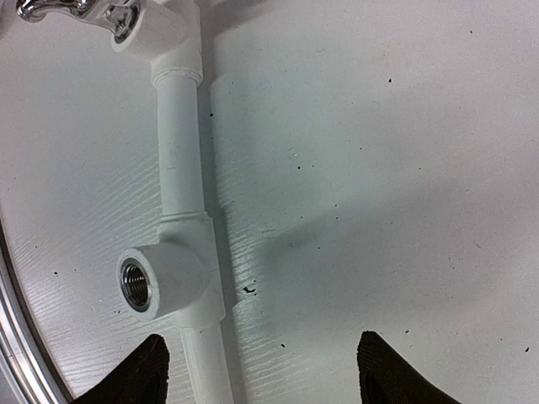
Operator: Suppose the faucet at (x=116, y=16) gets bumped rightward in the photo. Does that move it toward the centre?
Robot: yes
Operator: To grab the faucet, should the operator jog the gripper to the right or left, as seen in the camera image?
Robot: left
